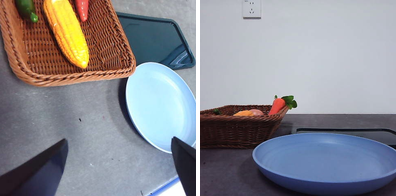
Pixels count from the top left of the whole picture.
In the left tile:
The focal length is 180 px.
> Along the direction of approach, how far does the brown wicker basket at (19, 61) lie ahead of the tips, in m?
0.125 meters.
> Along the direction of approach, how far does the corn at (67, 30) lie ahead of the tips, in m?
0.207 meters.
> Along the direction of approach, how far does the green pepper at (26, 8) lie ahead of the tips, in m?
0.222 meters.
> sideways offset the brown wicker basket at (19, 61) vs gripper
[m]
Left: 0.124 meters.
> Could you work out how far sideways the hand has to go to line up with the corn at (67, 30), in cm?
Left: 8.5 centimeters.
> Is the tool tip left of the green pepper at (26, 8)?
No.
